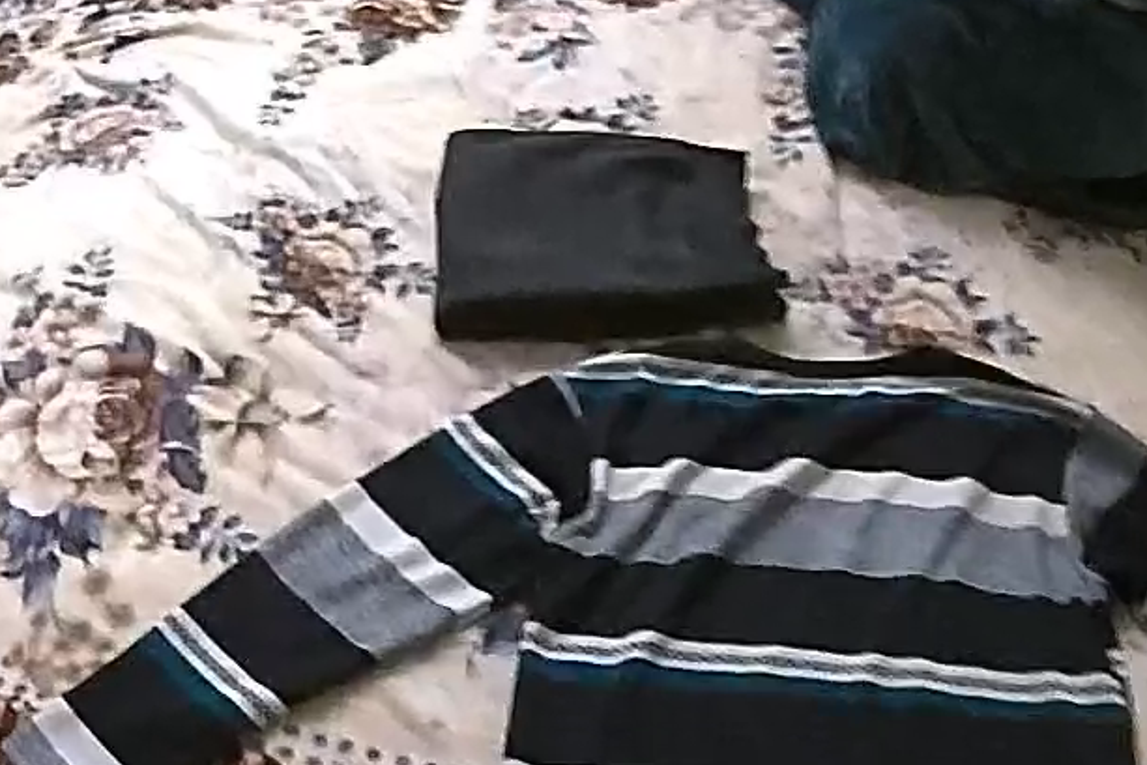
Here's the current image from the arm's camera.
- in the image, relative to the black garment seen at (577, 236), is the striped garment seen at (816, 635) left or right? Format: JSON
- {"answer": "right"}
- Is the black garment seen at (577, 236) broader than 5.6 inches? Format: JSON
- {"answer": true}
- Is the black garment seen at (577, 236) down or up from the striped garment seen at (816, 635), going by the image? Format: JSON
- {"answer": "up"}
